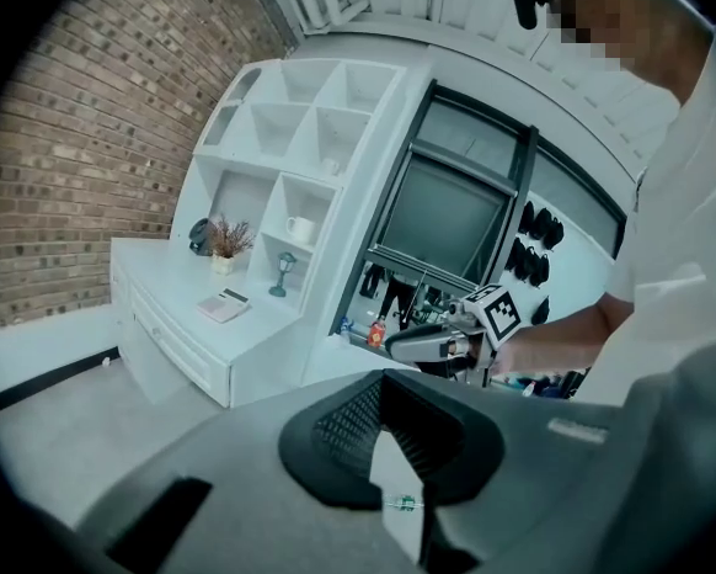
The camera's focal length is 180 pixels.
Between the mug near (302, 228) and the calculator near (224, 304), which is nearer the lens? That's the calculator.
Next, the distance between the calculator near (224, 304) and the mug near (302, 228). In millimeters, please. Straight line: 403mm.
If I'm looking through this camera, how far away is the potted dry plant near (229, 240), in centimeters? 71.9cm.
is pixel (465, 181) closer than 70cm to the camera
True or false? false
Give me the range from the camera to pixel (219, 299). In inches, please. That's 21.2in.
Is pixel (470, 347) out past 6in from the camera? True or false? true
